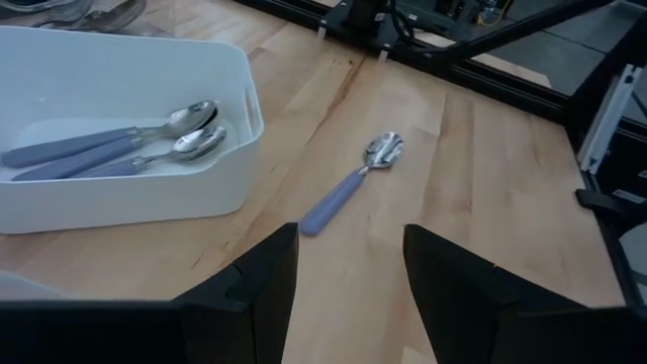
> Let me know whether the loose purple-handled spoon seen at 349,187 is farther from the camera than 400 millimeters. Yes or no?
No.
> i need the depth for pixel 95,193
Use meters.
0.206 meters.
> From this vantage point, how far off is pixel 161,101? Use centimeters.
30.3 centimeters.
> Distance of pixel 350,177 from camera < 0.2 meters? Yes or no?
No.
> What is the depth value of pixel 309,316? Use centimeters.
22.8 centimeters.
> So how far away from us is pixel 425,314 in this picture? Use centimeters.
8.9 centimeters.
